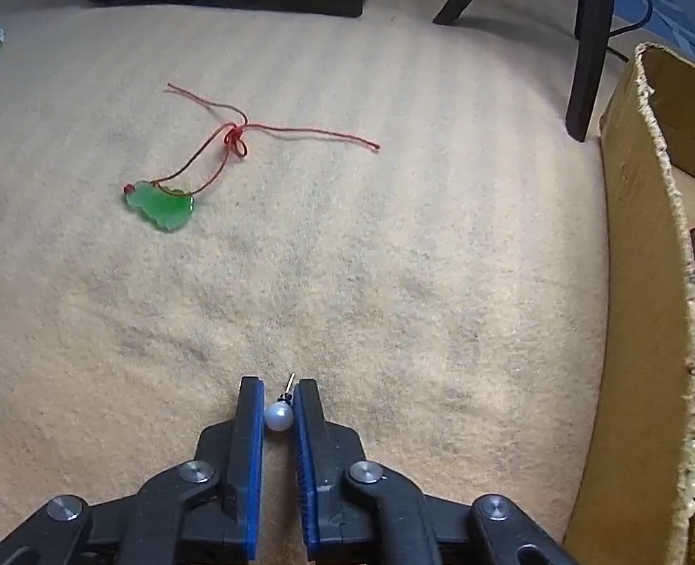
In this image, the depth of the spot at [227, 303] is roughly 14.0 centimetres.
Relative to the camera, the spot at [511, 274] sits at a depth of 15.2 centimetres.
Seen from the camera, the spot at [72, 27] lies at a depth of 23.3 centimetres.
For the spot at [538, 318] versus the spot at [539, 161], closer to the camera is the spot at [538, 318].
Between the spot at [178, 450] and the spot at [620, 219], the one lying at greater depth is the spot at [620, 219].
The segment joining the spot at [538, 318] and the spot at [227, 303] has a length of 11.1 centimetres.
As the crow flies, the spot at [72, 27] to the spot at [178, 450] is 31.9 centimetres.
